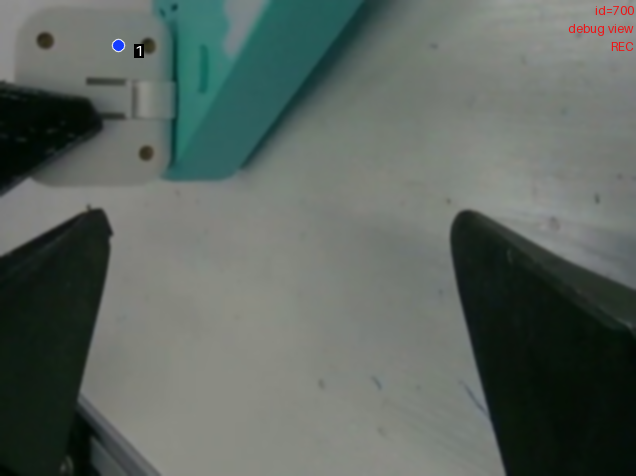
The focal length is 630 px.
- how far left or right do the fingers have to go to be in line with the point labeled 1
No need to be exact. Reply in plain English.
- The left/right gap between the gripper fingers and the point labeled 1 measures 6 centimeters to the left.
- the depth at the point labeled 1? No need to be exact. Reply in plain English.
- The camera sees the point labeled 1 at a depth of 22 centimeters.
